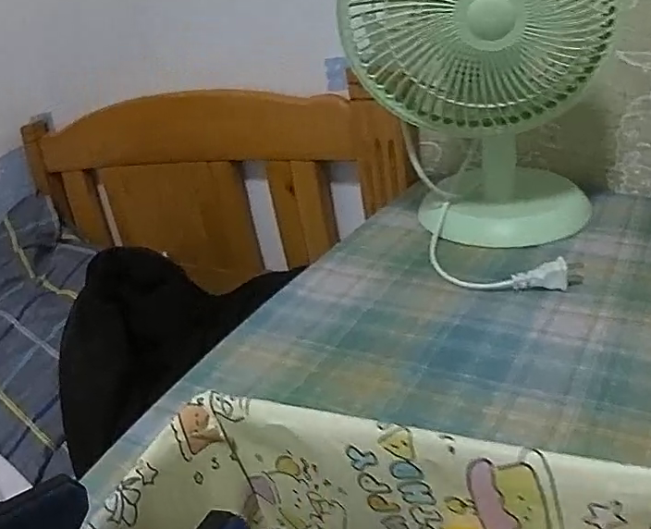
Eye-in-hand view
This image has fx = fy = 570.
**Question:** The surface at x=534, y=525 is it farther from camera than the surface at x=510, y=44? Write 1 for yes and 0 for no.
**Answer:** 0

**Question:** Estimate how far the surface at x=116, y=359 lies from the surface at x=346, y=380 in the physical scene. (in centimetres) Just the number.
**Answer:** 50

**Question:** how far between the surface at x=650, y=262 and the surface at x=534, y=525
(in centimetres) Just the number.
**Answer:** 35

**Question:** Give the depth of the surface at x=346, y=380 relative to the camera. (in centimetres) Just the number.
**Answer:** 37

